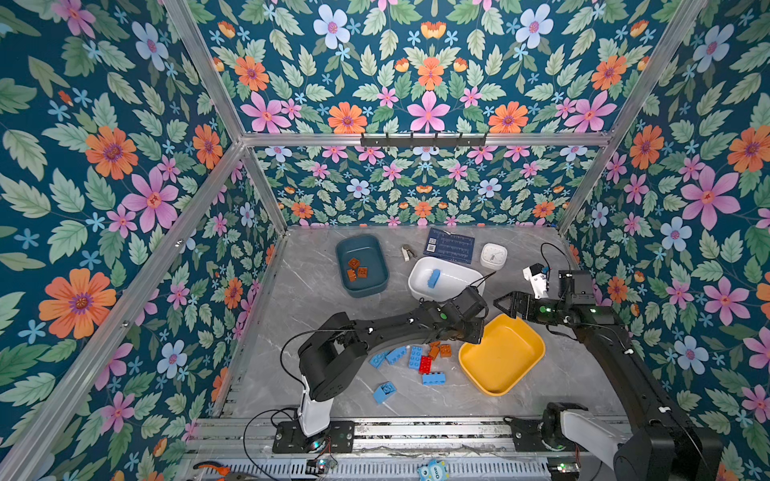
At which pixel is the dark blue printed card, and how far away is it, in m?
(440, 243), 1.148 m
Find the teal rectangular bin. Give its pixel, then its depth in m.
(364, 270), 1.061 m
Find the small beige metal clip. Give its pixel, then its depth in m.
(407, 250), 1.119 m
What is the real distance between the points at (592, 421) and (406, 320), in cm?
41.9
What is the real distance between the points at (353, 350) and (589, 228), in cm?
102.4
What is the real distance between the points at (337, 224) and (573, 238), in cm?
97.7
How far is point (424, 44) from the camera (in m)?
0.75
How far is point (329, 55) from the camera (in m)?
0.77
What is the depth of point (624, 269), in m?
0.92
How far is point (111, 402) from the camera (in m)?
0.56
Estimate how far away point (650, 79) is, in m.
0.79
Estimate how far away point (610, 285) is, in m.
0.99
